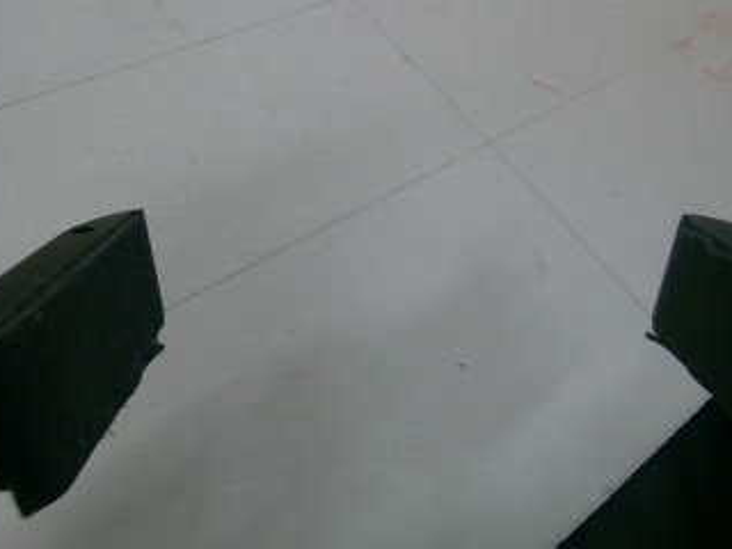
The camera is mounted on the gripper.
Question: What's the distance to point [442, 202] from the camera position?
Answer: Around 16.2 centimetres

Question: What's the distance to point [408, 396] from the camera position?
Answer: Around 13.1 centimetres

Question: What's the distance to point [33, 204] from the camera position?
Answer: Around 14.4 centimetres

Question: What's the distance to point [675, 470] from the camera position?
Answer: Around 13.0 centimetres

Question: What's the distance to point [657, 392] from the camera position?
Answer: Around 14.0 centimetres

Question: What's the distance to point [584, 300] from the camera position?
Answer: Around 15.1 centimetres

